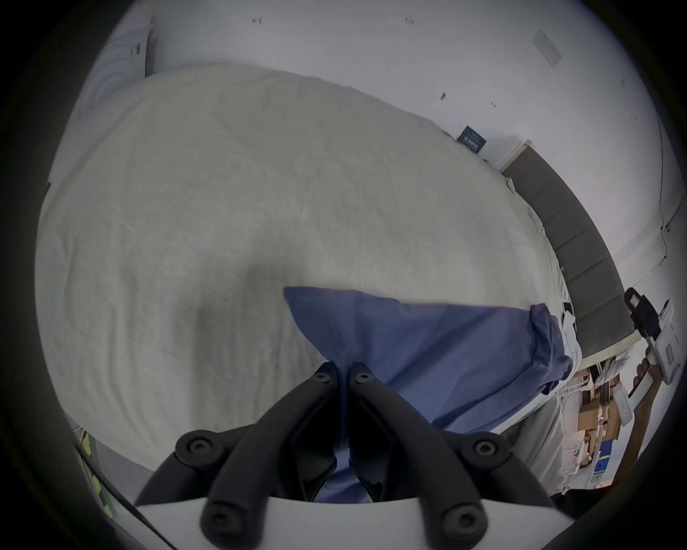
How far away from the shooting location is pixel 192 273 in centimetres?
13.3

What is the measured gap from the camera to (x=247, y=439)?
0.045 metres

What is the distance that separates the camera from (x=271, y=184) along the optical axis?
0.657 feet

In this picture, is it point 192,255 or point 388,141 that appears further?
point 388,141

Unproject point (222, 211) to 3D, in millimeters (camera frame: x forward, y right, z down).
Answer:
(165, -117, -62)

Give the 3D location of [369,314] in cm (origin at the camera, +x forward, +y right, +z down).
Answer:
(16.4, 2.1, 3.2)

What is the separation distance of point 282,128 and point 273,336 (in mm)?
311

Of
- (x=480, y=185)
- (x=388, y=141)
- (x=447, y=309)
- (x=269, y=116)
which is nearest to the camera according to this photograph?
(x=447, y=309)

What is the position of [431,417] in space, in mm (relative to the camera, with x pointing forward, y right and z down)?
(146, 80, 130)

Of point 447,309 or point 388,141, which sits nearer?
point 447,309

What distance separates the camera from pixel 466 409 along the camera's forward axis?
6.52 inches

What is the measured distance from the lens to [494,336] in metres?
0.213

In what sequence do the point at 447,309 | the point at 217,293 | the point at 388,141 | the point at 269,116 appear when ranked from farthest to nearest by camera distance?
1. the point at 388,141
2. the point at 269,116
3. the point at 447,309
4. the point at 217,293

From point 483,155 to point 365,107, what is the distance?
3.152 feet

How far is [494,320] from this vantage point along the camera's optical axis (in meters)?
0.225

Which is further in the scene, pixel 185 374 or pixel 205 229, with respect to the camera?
pixel 205 229

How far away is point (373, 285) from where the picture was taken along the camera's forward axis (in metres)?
0.192

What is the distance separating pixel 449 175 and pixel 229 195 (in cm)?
47.6

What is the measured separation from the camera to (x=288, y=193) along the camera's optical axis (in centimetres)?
20.3

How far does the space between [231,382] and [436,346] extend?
0.182m

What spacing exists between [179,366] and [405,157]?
46.9 cm

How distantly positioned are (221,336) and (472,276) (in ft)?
1.061

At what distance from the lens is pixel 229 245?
0.509 ft
